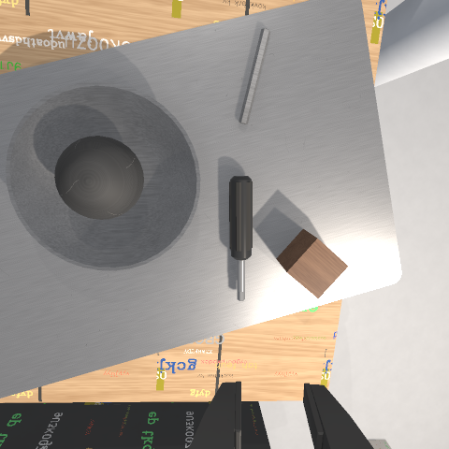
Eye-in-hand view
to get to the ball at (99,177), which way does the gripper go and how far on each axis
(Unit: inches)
Left 4.4 inches, up 1.9 inches, forward 6.0 inches.

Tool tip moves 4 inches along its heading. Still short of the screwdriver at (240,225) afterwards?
Yes.

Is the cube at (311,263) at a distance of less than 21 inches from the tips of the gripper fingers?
Yes.

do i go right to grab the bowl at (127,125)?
No.

